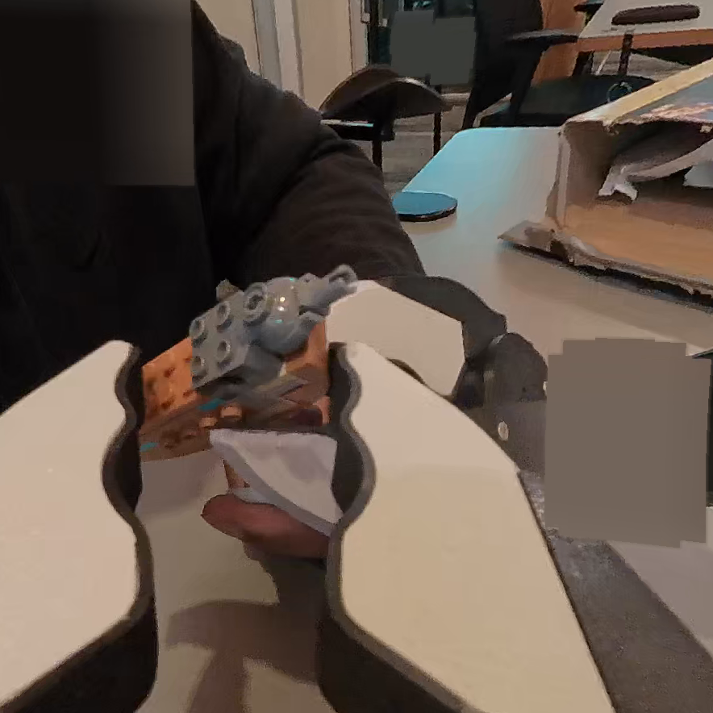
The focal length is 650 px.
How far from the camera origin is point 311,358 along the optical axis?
0.407 ft

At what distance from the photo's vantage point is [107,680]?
0.211 ft

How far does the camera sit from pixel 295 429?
0.148 metres

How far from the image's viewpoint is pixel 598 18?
1980 millimetres

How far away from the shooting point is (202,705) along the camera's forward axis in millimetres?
225

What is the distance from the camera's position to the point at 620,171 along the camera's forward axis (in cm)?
59.2

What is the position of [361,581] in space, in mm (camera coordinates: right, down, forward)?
(0, 27, 76)

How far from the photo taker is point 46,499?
80mm

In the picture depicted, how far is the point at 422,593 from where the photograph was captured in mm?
76

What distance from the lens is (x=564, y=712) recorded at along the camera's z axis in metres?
0.066

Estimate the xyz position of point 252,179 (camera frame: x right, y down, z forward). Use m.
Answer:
(-0.072, -0.115, 0.430)

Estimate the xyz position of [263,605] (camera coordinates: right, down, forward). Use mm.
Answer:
(-40, 105, 262)
